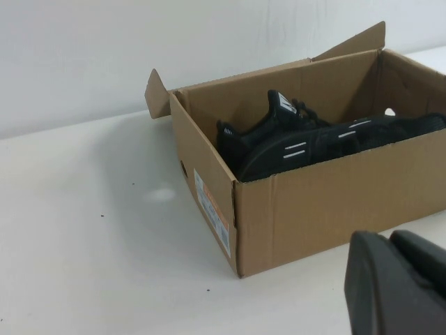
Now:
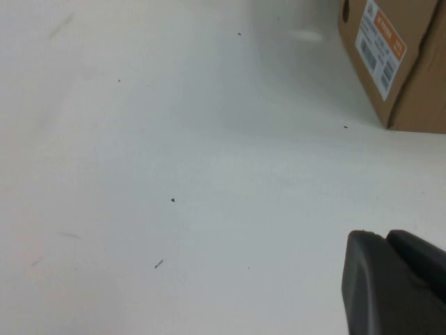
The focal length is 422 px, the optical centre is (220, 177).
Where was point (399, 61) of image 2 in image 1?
[227, 231]
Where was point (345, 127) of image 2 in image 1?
[208, 290]
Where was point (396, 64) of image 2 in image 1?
[226, 233]
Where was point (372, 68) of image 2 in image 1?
[214, 226]
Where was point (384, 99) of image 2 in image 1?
[229, 256]
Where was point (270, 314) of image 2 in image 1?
out of view
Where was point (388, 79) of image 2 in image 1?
[226, 242]
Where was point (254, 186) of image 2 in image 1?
out of view
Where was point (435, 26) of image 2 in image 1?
[238, 214]
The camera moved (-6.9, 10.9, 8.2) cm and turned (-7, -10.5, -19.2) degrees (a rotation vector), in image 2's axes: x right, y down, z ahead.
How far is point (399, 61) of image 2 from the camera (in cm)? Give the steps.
Match in image 1: (227, 231)
Lens distortion: small
Without the rotation = (227, 231) rotated by (7, 10.5, 19.2) degrees = (294, 193)
Shift in y = 193 − 61 = 132 px
Pixels from centre = 193 − 177 = 16 px
Depth = (focal length × move down − pixels from centre × move ahead) ÷ shift = (422 × 10.9 − 16 × 8.2) ÷ 132 = (4599.8 − 131.2) ÷ 132 = 4468.6 ÷ 132 = 33.9 cm
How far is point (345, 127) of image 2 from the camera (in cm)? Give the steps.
Match in image 1: (208, 290)
Lens distortion: small
Without the rotation = (208, 290) rotated by (7, 10.5, 19.2) degrees = (256, 240)
Shift in y = 240 − 127 = 113 px
Pixels from centre = 240 − 177 = 63 px
Depth = (focal length × move down − pixels from centre × move ahead) ÷ shift = (422 × 10.9 − 63 × 8.2) ÷ 113 = (4599.8 − 516.6) ÷ 113 = 4083.2 ÷ 113 = 36.1 cm
